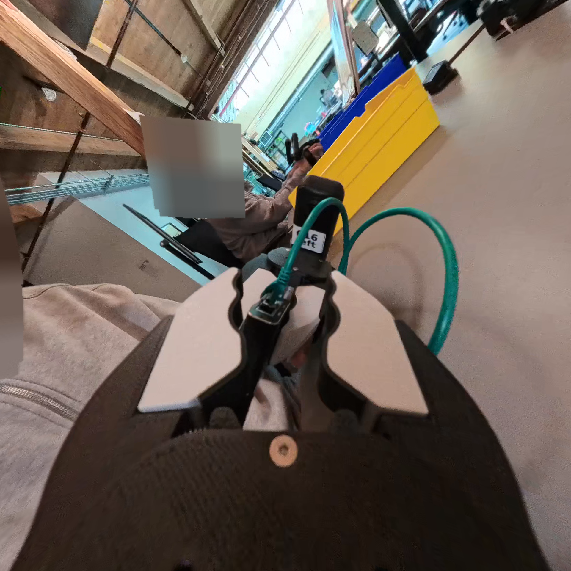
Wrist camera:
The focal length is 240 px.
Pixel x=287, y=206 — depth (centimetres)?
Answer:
112.1
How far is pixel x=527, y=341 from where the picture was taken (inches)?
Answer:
5.4
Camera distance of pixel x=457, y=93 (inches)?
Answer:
17.8
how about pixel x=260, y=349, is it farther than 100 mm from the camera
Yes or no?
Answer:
Yes.
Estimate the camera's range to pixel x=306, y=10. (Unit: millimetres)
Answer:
4642
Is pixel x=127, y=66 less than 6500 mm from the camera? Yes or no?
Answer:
Yes.
